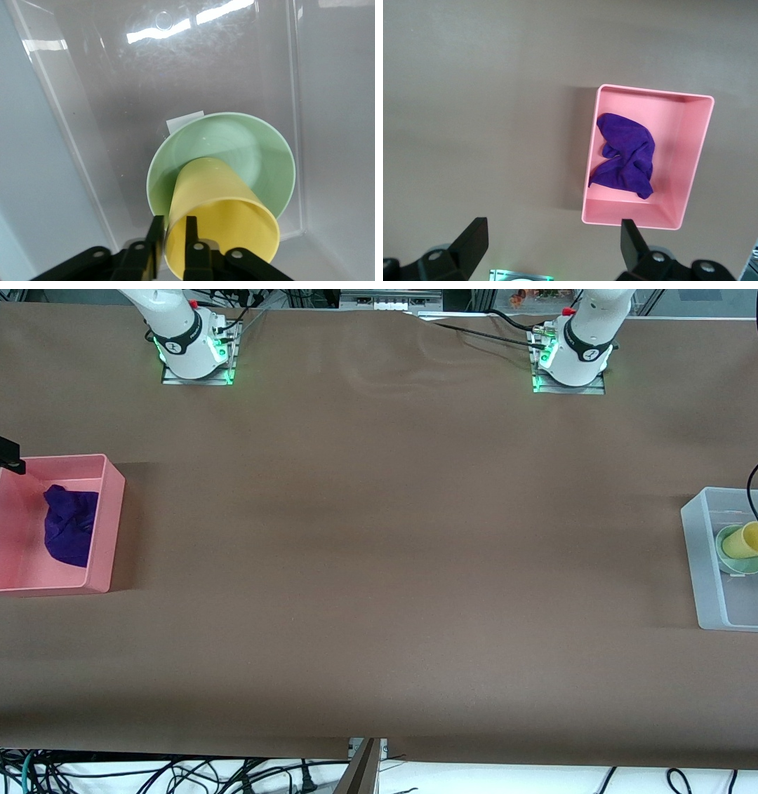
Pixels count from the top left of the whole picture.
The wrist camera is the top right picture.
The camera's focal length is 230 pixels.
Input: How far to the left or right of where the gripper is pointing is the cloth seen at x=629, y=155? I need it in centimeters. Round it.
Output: right: 15 cm
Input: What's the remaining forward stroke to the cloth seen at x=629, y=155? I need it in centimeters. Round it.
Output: about 38 cm
